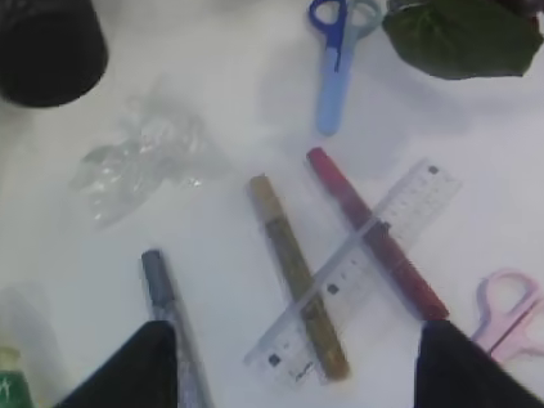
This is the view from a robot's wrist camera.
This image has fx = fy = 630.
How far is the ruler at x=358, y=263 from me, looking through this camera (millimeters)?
From where the picture was taken, the ruler at x=358, y=263 is about 365 mm away.
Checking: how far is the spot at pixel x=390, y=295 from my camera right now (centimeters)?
The camera sees the spot at pixel x=390, y=295 at a depth of 36.3 cm.
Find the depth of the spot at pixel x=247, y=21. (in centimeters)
From where the picture was taken, the spot at pixel x=247, y=21 is about 46.4 cm away.
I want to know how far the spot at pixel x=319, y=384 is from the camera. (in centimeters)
From where the picture was taken, the spot at pixel x=319, y=384 is about 34.1 cm away.
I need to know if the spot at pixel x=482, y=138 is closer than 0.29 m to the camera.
No
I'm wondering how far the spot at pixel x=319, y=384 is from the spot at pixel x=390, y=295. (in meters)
The actual distance between the spot at pixel x=390, y=295 and the spot at pixel x=319, y=384 is close to 0.065 m.
